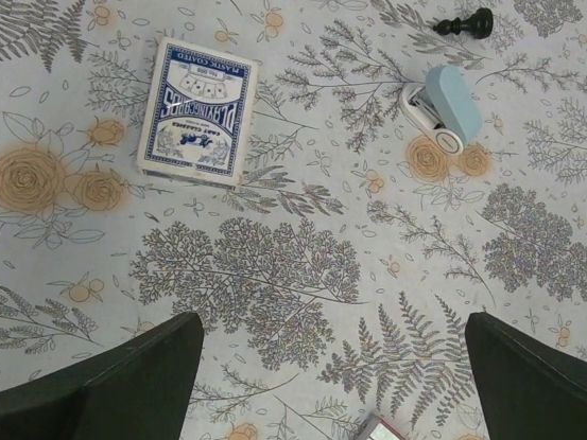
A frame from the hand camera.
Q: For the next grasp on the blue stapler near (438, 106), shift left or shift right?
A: right
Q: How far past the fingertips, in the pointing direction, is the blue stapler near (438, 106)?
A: 8.6 in
